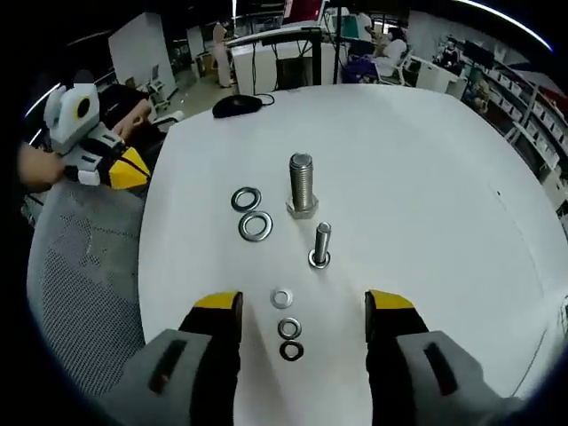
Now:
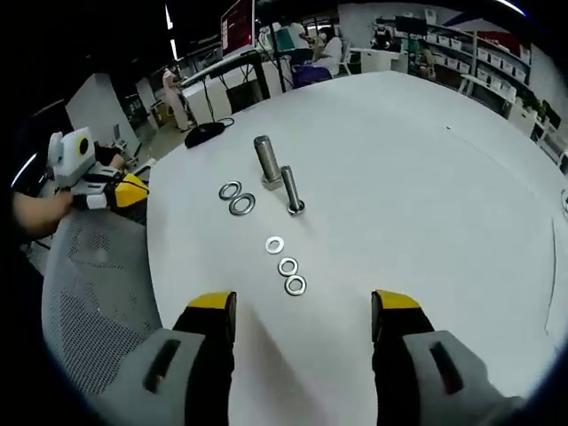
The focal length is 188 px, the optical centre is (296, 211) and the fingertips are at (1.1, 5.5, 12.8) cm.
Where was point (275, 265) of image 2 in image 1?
[277, 322]
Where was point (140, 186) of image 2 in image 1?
[139, 169]
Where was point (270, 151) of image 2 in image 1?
[308, 178]
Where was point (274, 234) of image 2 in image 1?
[284, 284]
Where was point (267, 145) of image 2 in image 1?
[306, 172]
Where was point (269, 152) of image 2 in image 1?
[306, 180]
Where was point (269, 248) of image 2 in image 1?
[275, 298]
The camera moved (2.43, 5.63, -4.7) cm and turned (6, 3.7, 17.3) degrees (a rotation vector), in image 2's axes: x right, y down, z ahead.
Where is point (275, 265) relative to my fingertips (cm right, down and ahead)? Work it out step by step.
In image 1: (277, 322)
Lens distortion: too large to triangulate
Depth ≈ 17.2 cm
Right of the camera ≈ -2.0 cm
Down from the camera ≈ 5.2 cm
Offset = (right, down, depth) - fingertips = (-2.0, 5.2, 17.2) - (1.1, 5.5, 12.8) = (-3.1, -0.3, 4.4) cm
Is that point where the fingertips would close? no
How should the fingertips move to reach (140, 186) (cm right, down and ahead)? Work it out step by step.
In image 1: (139, 169)
Lens distortion: too large to triangulate
Depth ≈ 18.5 cm
Right of the camera ≈ -21.0 cm
Down from the camera ≈ -3.3 cm
Offset = (right, down, depth) - fingertips = (-21.0, -3.3, 18.5) - (1.1, 5.5, 12.8) = (-22.1, -8.8, 5.7) cm
Is that point where the fingertips would close? no
